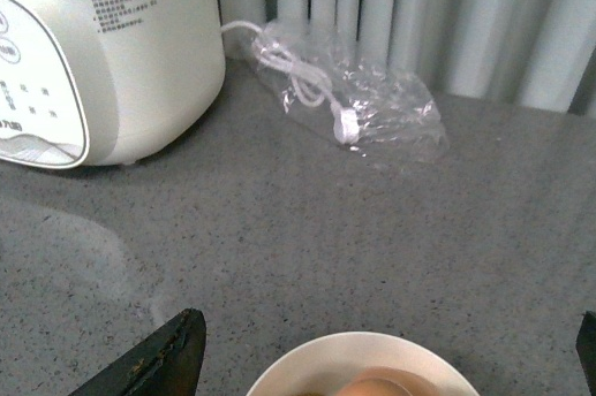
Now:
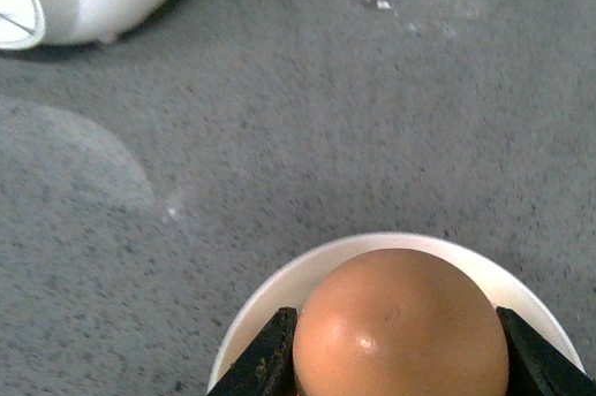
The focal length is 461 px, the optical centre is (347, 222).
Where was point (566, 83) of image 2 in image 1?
[495, 217]
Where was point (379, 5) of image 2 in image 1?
[352, 148]
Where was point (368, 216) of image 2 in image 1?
[340, 319]
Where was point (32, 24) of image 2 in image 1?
[78, 153]
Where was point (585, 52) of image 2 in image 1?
[509, 194]
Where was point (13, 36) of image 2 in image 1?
[59, 160]
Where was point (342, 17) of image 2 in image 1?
[322, 156]
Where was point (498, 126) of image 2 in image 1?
[443, 249]
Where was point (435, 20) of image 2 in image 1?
[395, 162]
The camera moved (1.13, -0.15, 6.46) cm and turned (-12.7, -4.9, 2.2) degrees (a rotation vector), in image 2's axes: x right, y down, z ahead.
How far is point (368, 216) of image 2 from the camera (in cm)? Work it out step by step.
Same point in image 1: (340, 319)
Lens distortion: small
Without the rotation = (340, 319) rotated by (12.7, 4.9, -2.2) degrees = (381, 215)
Shift in x = 381 − 368 = 13 px
Pixels from centre = 381 − 347 = 34 px
Depth = (focal length × move right − pixels from centre × move ahead) / shift = (461 × 1.13 − 34 × 6.46) / 13 = (520.93 − 219.64) / 13 = 301.29 / 13 = 23.2 cm
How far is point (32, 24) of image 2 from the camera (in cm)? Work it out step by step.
Same point in image 1: (78, 153)
Lens distortion: small
Without the rotation = (78, 153) rotated by (12.7, 4.9, -2.2) degrees = (111, 59)
Shift in x = 111 − 32 = 79 px
Pixels from centre = 111 − 347 = -236 px
Depth = (focal length × move right − pixels from centre × move ahead) / shift = (461 × 1.13 − (-236) × 6.46) / 79 = (520.93 − (-1524.56)) / 79 = 2045.49 / 79 = 25.9 cm
